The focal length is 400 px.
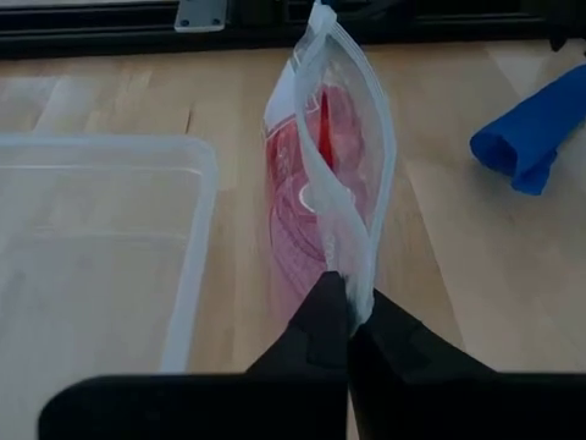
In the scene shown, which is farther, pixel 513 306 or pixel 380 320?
pixel 513 306

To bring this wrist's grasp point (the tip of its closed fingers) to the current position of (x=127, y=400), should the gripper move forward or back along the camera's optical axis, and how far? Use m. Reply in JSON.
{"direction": "back", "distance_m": 0.073}

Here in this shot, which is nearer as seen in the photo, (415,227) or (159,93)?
(415,227)

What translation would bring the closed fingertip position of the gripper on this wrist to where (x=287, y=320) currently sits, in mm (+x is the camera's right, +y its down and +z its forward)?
(-18, 39, 124)

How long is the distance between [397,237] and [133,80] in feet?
0.961

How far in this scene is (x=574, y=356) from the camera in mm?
214

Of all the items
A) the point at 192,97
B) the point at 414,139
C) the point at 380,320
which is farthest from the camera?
the point at 192,97

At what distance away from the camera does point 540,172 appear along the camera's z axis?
25.6 cm

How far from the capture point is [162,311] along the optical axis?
239 mm

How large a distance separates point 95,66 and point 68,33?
51 mm

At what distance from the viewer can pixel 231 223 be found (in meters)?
0.278

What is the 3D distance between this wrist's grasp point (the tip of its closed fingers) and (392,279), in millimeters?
148

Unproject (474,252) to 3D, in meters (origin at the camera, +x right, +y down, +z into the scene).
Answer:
(0.121, 0.022, 0.258)

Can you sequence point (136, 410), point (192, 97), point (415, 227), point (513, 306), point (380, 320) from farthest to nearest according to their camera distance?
1. point (192, 97)
2. point (415, 227)
3. point (513, 306)
4. point (380, 320)
5. point (136, 410)

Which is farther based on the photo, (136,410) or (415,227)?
(415,227)

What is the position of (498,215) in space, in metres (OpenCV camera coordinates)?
(0.148, -0.003, 0.276)

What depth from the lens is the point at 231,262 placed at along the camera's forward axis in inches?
10.17

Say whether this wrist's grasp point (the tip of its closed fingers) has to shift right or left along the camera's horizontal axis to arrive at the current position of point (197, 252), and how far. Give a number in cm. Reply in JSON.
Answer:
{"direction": "left", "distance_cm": 7.8}

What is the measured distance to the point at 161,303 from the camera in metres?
0.242

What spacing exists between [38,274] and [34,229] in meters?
0.040

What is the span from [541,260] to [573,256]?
23 millimetres

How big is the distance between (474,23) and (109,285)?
1.392 ft

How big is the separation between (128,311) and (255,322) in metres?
0.077

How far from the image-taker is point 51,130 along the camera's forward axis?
1.128 feet

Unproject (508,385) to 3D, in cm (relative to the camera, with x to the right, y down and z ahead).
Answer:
(2.0, 1.5, 3.5)

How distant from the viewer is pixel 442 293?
0.789 feet

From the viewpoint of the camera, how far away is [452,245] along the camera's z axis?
0.860 ft
